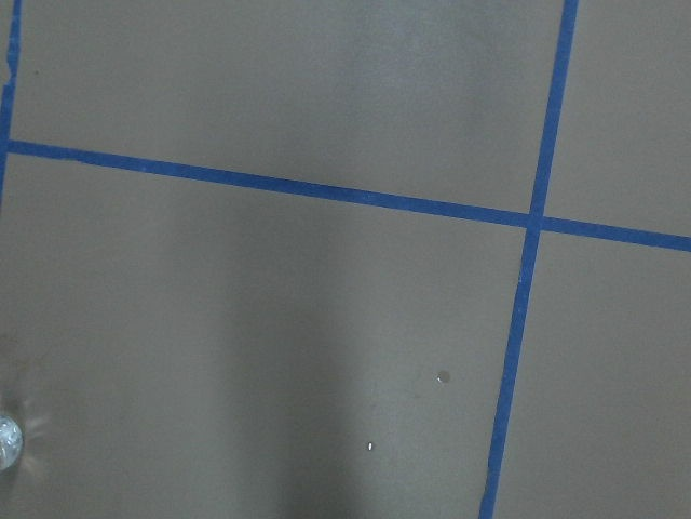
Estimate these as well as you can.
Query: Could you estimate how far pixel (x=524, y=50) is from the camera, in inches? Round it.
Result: 14 in
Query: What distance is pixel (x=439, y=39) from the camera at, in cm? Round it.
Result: 36 cm
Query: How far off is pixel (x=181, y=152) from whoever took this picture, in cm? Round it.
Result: 37 cm
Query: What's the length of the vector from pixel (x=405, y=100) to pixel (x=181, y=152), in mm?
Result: 169 mm
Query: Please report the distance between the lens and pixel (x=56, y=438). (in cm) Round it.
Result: 38 cm
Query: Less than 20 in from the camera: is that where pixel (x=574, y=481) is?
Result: Yes
